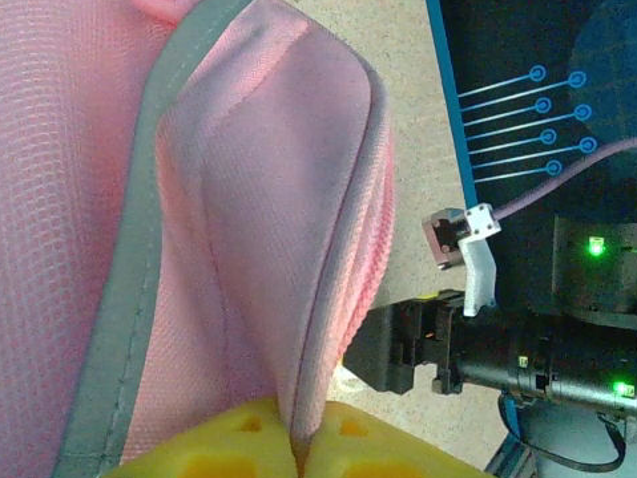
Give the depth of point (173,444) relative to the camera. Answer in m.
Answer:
0.072
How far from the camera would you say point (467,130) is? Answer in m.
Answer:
0.670
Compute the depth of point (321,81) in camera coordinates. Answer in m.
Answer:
0.120
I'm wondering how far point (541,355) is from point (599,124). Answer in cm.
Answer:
37.1
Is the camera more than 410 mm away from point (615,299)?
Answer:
no
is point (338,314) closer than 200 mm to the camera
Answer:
yes
